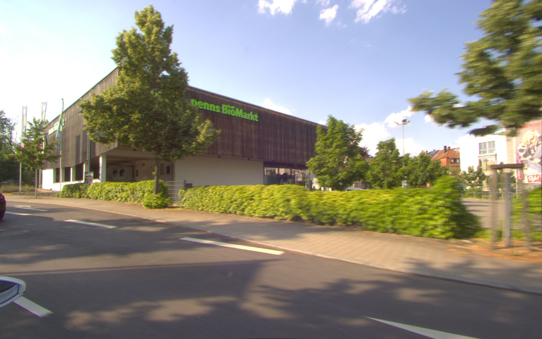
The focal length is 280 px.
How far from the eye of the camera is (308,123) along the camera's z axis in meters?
36.2

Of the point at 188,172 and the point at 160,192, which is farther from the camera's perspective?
the point at 188,172

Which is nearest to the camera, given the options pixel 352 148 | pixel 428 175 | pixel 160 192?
pixel 160 192

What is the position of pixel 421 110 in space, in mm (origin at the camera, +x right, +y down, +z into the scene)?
(3011, -1232, 5558)

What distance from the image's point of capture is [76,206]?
14535mm

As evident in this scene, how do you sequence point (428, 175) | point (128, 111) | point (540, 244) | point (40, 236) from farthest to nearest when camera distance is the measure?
point (428, 175), point (128, 111), point (40, 236), point (540, 244)

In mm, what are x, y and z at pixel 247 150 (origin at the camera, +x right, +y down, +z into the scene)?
(-2441, -2308, 27994)

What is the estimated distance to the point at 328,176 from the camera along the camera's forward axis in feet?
60.2

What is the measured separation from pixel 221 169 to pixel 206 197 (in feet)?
62.0

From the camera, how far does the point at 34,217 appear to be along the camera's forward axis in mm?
10402

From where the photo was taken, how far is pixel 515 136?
5058 mm

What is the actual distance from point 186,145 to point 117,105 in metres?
2.97

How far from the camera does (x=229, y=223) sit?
28.9 feet

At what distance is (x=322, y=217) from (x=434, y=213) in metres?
2.85

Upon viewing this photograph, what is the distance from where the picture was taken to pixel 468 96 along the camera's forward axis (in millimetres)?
6121

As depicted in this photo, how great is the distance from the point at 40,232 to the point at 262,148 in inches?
905

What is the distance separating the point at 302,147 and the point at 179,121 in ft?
79.8

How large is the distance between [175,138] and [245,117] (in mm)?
16277

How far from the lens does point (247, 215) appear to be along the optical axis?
10.1m

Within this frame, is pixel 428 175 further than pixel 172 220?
Yes

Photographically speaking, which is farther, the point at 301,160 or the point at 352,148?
the point at 301,160

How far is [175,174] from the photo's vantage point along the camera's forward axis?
2648 cm

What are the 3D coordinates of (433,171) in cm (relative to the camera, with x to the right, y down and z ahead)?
(1886, -35, 3229)
